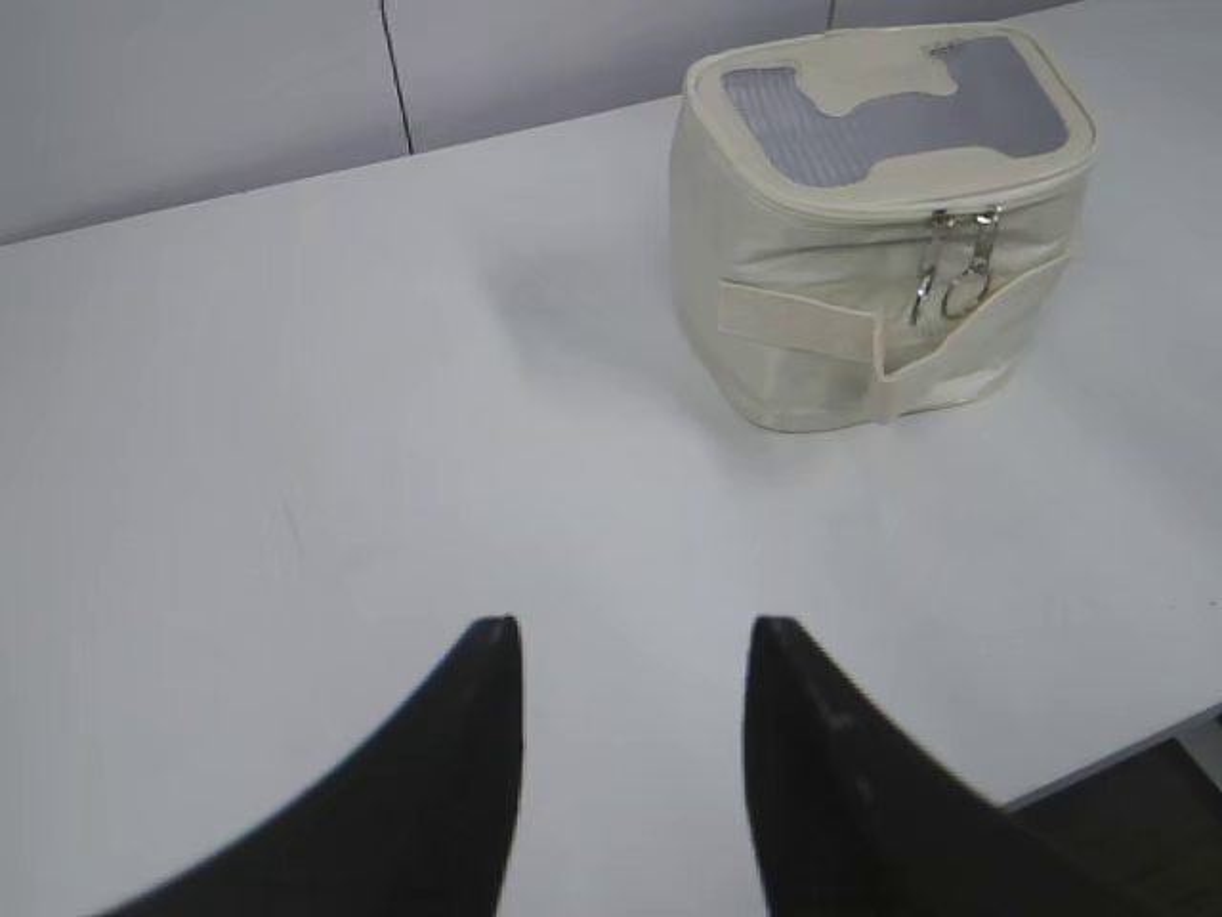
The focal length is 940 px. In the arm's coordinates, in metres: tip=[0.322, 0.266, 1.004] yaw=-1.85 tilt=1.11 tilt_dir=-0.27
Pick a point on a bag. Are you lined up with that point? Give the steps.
Bag: pixel (881, 182)
Going straight down, the gripper lands: below the image
Gap right in the image ≈ 0.108 m
Gap up in the image ≈ 0.295 m
Image right, in the arm's axes = (cos(yaw), sin(yaw)) = (cos(-1.85), sin(-1.85)) = (-0.276, -0.961)
Image up, in the arm's axes = (-sin(yaw), cos(yaw)) = (0.961, -0.276)
Move = gap right × image right + gap up × image up = 0.108 × (-0.276, -0.961) + 0.295 × (0.961, -0.276) = (0.254, -0.185) m
Target = tip + move = (0.322, 0.266) + (0.254, -0.185) = (0.576, 0.081) m
Distance to move = √(0.254² + (-0.185)²) = 0.314 m
Lined up (within 0.02 m)? 0.314 ≥ 0.02, so no
